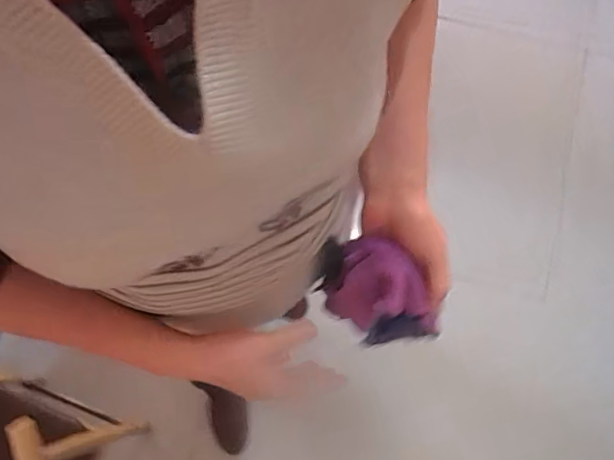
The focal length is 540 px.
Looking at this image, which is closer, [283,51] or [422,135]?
[283,51]

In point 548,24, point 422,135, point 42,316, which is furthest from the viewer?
point 548,24

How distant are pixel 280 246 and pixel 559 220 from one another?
4.778 feet

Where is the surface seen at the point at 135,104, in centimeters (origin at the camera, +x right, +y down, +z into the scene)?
(-8.2, -6.0, 25.2)

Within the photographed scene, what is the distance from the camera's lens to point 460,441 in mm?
1619

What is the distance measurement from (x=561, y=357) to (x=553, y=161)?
58.7 centimetres

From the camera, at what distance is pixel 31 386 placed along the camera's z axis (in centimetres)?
124.5

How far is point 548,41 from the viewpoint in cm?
187.2

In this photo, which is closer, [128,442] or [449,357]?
[128,442]

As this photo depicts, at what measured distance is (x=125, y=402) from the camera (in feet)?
4.704

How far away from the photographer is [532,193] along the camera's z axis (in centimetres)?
170.3

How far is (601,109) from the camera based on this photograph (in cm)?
171.9

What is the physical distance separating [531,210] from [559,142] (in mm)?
232

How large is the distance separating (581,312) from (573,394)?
23.0 centimetres

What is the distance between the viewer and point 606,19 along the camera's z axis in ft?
5.966

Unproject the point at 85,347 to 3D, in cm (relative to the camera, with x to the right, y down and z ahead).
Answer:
(-19.4, 10.3, 46.3)

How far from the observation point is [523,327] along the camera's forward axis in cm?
164.6

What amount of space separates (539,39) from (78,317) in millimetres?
1883

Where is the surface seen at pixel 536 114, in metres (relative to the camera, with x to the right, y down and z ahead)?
(0.729, -0.370, 1.778)

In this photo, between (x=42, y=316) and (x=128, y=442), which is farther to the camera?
(x=128, y=442)

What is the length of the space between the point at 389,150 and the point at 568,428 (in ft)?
4.467

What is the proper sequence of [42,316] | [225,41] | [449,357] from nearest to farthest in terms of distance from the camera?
[225,41] → [42,316] → [449,357]

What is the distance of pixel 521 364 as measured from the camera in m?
1.629
